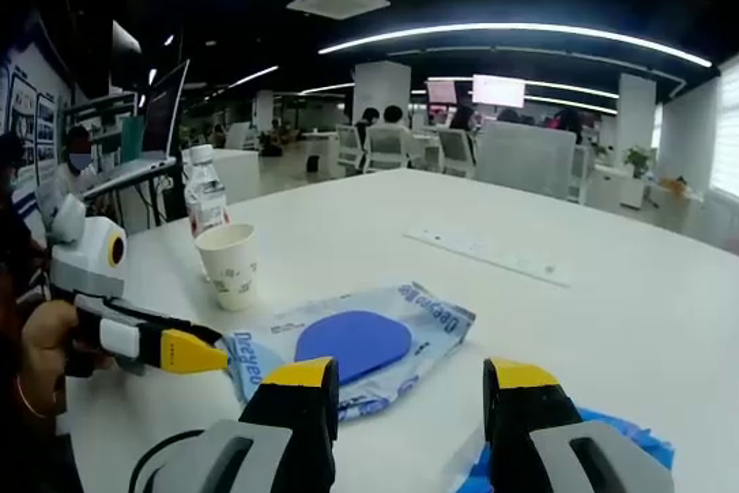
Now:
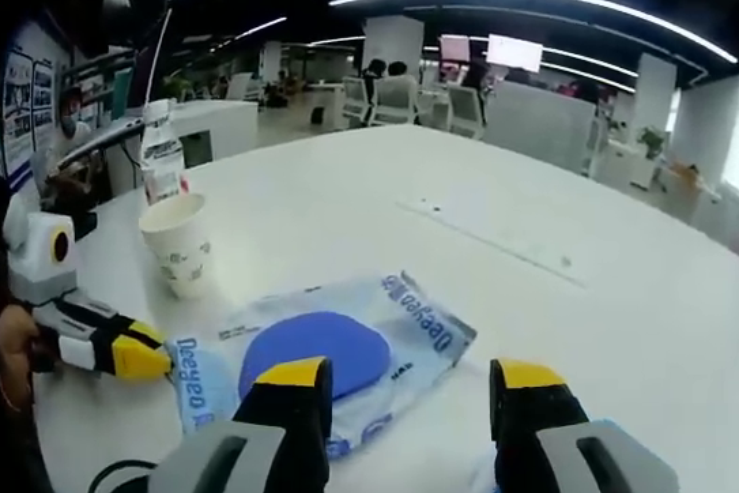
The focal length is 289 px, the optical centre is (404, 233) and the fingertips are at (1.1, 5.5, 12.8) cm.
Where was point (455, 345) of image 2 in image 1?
[460, 326]
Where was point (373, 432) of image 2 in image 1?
[406, 389]
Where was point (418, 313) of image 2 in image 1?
[430, 307]
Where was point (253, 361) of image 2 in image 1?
[303, 349]
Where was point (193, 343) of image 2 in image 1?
[249, 336]
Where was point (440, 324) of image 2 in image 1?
[448, 313]
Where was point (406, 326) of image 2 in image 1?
[422, 318]
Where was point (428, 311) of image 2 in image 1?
[437, 305]
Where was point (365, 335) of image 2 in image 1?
[391, 326]
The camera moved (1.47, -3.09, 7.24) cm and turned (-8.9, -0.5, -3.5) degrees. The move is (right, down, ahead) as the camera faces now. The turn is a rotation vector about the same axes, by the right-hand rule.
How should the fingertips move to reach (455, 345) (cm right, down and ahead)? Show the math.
In image 1: (460, 326)
Lens distortion: small
With the camera's turn undone = (460, 326) rotated by (8.9, 0.5, 3.5) degrees = (456, 282)
Disparity in y = 282 - 345 = -63 px
Pixels from centre = 282 - 233 = 49 px
Depth = (focal length * move down - pixels from centre * move ahead) / disparity = (289 * (-3.09) - 49 * 7.24) / (-63) = (-893.01 - 354.76) / (-63) = -1247.77 / (-63) = 19.8 cm
Right of the camera ~ 3.7 cm
Down from the camera ~ 8.1 cm
Offset = (right, down, depth) - fingertips = (3.7, 8.1, 19.8) - (1.1, 5.5, 12.8) = (2.6, 2.6, 7.0) cm
Would the fingertips close on that exact spot? no
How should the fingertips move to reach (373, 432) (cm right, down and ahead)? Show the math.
In image 1: (406, 389)
Lens distortion: too large to triangulate
Depth ~ 14.4 cm
Right of the camera ~ -1.9 cm
Down from the camera ~ 12.0 cm
Offset = (right, down, depth) - fingertips = (-1.9, 12.0, 14.4) - (1.1, 5.5, 12.8) = (-3.0, 6.5, 1.6) cm
Would the fingertips close on that exact spot? no
